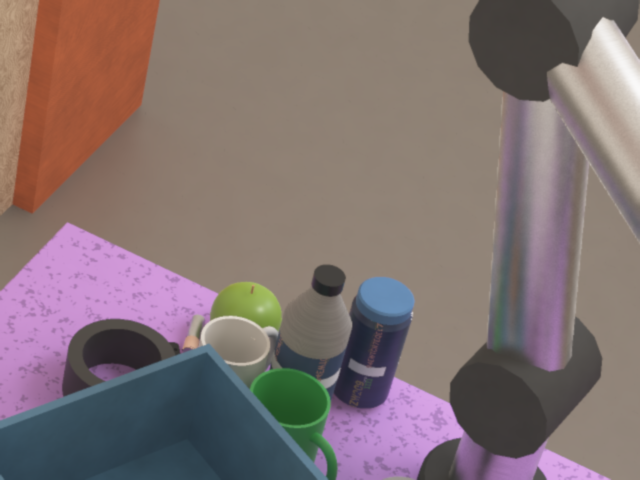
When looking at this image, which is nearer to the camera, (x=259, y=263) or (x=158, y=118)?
(x=259, y=263)

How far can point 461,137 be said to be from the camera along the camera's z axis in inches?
142.09

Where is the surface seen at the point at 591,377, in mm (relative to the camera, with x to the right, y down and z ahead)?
(245, 124, 1852)

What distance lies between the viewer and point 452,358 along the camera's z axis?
3.174 metres

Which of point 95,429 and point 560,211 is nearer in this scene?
point 560,211

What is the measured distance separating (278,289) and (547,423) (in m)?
1.451

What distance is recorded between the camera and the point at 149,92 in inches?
138.97

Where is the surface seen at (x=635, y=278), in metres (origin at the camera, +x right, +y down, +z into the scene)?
(0.524, 0.064, 3.410)

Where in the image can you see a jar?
[374, 342]

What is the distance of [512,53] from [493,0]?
46mm

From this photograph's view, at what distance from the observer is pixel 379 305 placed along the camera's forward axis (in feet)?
6.419

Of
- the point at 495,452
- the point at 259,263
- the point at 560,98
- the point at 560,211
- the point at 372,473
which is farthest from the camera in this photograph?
the point at 259,263

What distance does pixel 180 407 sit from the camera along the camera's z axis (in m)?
1.913

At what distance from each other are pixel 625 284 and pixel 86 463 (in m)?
1.683

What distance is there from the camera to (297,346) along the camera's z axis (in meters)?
1.909

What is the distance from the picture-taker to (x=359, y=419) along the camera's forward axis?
202.5 cm

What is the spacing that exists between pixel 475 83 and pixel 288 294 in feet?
2.387

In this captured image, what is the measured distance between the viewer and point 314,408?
193.2cm
